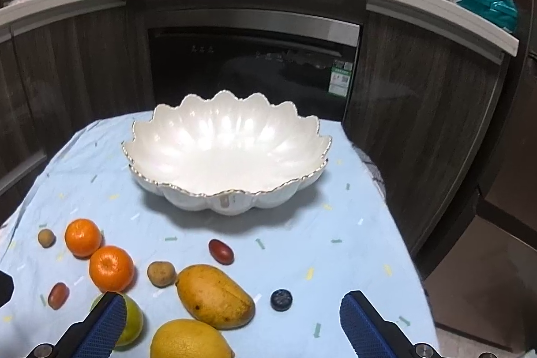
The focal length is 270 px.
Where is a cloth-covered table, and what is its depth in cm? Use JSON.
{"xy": [374, 220], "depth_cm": 32.1}
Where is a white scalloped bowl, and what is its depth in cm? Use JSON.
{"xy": [224, 158], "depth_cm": 41.4}
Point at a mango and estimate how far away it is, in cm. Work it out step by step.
Location: (214, 296)
Edge pixels: (183, 268), (242, 327)
Apparent span = sqrt((242 - 183)**2 + (327 - 268)**2) = 83 px
Physical span ~ 7.4 cm
Distance from the camera = focal length * physical span / apparent span = 270 * 7.4 / 83 = 24.1 cm
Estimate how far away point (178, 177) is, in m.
0.38
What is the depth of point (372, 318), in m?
0.08
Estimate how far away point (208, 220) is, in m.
0.33
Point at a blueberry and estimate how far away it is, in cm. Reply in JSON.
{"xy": [281, 300], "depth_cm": 24.1}
